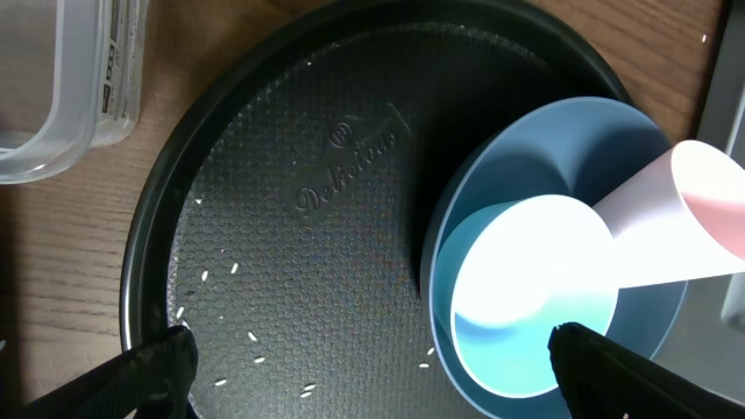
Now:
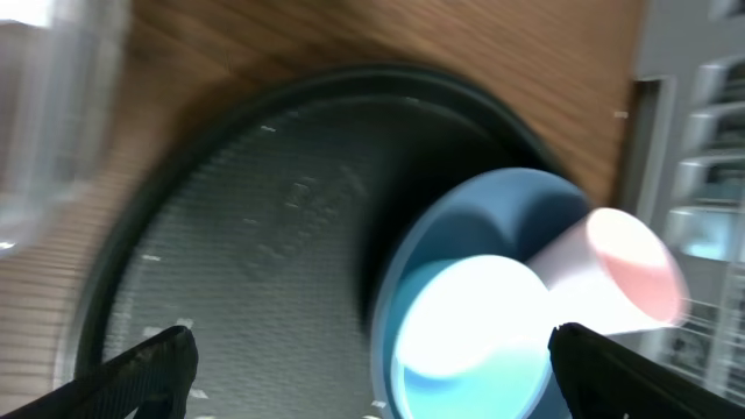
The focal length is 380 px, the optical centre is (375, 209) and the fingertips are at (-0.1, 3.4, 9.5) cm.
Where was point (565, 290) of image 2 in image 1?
[638, 233]
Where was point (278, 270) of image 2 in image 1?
[325, 214]
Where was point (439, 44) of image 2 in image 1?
out of view
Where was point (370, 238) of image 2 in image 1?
[418, 181]
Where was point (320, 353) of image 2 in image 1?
[370, 299]
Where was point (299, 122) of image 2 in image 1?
[340, 55]
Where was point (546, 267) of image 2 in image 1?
[615, 208]
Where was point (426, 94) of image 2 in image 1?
[478, 21]
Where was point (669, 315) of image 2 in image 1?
out of view
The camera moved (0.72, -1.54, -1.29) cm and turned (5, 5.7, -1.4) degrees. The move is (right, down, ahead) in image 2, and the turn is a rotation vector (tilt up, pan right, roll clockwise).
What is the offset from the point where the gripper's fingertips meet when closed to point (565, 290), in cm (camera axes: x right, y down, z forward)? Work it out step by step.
Same point in image 1: (638, 233)
Lens distortion: small
Without the rotation = (638, 233) rotated by (-5, -5.7, 1.4) degrees = (587, 270)
Disparity in x = 587 - 565 = 22 px
Pixels from centre = 587 - 375 = 212 px
Depth = (focal length * move right - pixels from centre * move ahead) / disparity = (380 * 0.72 - 212 * (-1.29)) / 22 = (273.6 - (-273.48)) / 22 = 547.08 / 22 = 24.9 cm
Right of the camera ≈ 12.6 cm
Down from the camera ≈ 5.4 cm
Offset = (right, down, depth) - fingertips = (12.6, 5.4, 24.9) - (-0.1, 3.4, 9.5) = (12.7, 2.0, 15.4) cm
Would closing now pinch that exact spot? no
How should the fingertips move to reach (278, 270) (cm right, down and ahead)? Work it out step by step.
Same point in image 1: (325, 214)
Lens distortion: small
Without the rotation = (325, 214) rotated by (-5, -5.7, 1.4) degrees = (285, 246)
Disparity in y = 246 - 270 = -24 px
Pixels from centre = 246 - 209 = 37 px
Depth = (focal length * move down - pixels from centre * move ahead) / disparity = (380 * (-1.54) - 37 * (-1.29)) / (-24) = (-585.2 - (-47.73)) / (-24) = -537.47 / (-24) = 22.4 cm
Right of the camera = (x - centre x) * depth / focal length = (278 - 375) * 22.4 / 380 = -5.7 cm
Down from the camera = (y - centre y) * depth / focal length = (270 - 209) * 22.4 / 380 = 3.6 cm
Offset = (right, down, depth) - fingertips = (-5.7, 3.6, 22.4) - (-0.1, 3.4, 9.5) = (-5.6, 0.2, 12.9) cm
Would closing now pinch that exact spot? no
